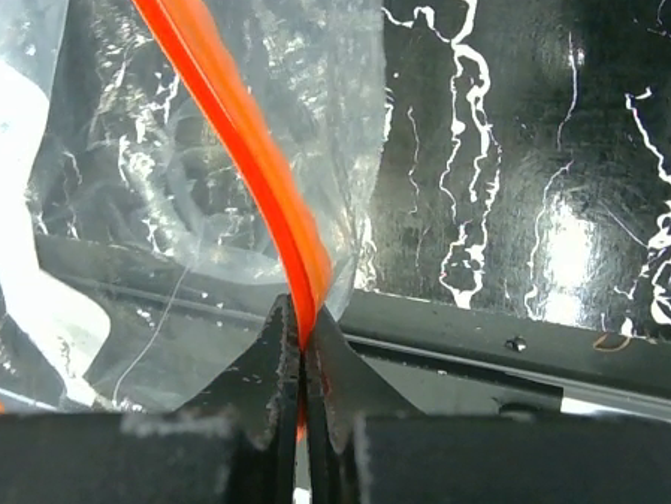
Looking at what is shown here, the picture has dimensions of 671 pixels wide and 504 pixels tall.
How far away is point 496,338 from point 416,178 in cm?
10.5

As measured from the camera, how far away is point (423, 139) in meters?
0.319

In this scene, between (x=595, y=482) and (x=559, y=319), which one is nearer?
(x=595, y=482)

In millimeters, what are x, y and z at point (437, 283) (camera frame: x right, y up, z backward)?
(58, -18, -342)

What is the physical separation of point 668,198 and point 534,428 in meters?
0.291

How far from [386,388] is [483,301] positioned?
255 millimetres

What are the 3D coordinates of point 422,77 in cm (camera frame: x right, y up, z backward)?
(4.6, 9.2, -30.8)

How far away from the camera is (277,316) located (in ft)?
0.419

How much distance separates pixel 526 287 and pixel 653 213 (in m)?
0.072

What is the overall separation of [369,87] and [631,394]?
221 mm

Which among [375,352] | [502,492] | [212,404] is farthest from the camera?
[375,352]

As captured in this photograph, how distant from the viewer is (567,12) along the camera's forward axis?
10.78 inches

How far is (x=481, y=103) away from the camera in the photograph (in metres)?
0.301

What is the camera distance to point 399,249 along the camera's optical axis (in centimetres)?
34.5

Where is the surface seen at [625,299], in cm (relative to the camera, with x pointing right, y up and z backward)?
(14.8, -2.4, -30.5)

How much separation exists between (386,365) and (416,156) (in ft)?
0.436

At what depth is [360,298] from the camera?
0.368m

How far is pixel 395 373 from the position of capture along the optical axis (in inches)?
14.53

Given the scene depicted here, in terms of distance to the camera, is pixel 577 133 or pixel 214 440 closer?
pixel 214 440

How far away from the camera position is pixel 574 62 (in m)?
0.279

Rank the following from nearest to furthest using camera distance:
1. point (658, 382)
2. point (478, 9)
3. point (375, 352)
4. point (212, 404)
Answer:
point (212, 404)
point (478, 9)
point (658, 382)
point (375, 352)

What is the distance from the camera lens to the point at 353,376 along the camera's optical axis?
95mm

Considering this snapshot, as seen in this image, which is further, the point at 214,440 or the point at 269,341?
the point at 269,341
